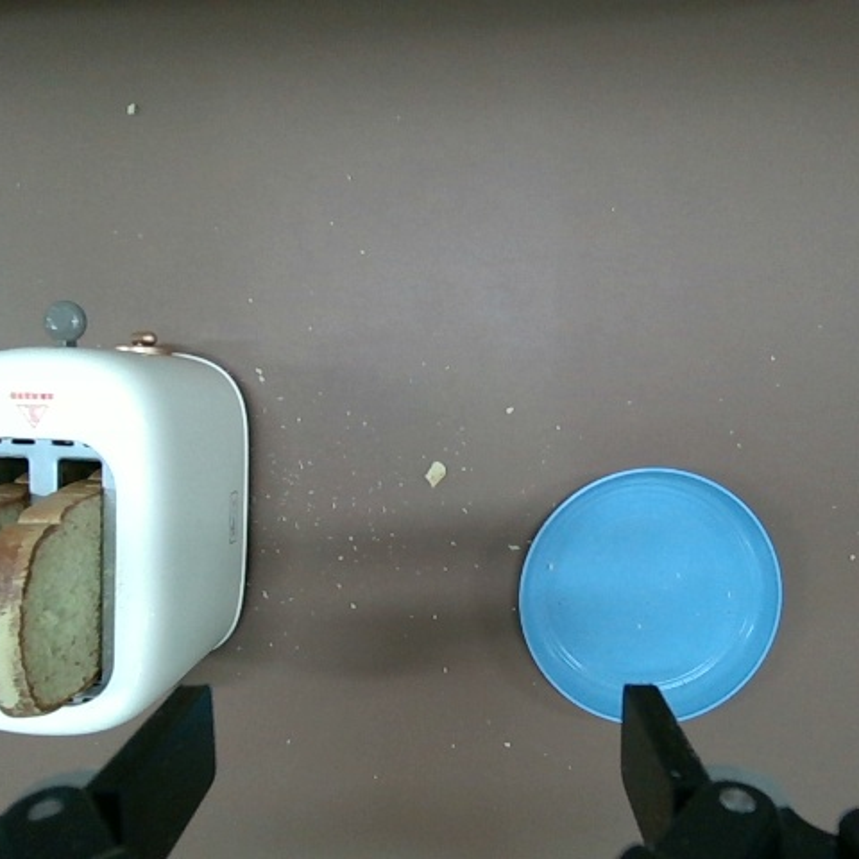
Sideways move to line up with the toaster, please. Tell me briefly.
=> 0.168 m left, approximately.
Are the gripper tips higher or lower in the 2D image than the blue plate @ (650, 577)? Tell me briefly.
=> In the 2D image, the gripper tips appear lower than the blue plate @ (650, 577).
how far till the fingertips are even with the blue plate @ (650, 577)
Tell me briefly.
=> The blue plate: 0.367 m.
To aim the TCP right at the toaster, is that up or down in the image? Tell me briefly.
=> Needs to go up.
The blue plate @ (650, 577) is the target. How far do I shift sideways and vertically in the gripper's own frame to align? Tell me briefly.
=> The gripper should go 0.154 m right and 0.078 m down.
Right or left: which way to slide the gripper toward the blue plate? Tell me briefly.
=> From what I can see, right.
